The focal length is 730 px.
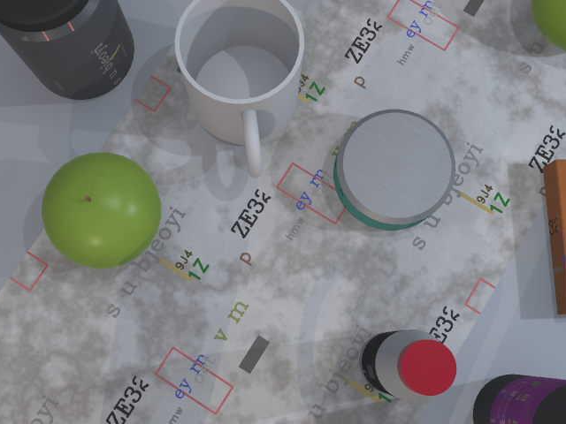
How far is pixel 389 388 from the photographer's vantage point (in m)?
0.430

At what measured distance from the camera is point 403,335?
0.432 metres

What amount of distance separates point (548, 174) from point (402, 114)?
0.395 feet

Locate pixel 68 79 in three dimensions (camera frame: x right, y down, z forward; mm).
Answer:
(-151, -94, 507)

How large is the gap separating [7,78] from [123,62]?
98 millimetres

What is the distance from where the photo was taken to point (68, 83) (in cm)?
51.5

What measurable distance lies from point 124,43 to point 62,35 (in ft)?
0.271

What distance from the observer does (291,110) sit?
0.533 meters

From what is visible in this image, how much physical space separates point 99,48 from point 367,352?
274mm

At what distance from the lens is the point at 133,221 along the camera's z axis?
18.69 inches

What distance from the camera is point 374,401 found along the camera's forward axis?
0.520 metres

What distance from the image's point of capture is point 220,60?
560 mm

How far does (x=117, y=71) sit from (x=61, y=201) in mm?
120

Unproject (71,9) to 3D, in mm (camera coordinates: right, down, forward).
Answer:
(-127, -121, 431)

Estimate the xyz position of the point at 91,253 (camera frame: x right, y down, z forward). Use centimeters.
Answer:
(-12.6, 2.8, 47.4)

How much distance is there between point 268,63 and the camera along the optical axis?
56.0 cm

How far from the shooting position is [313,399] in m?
0.519
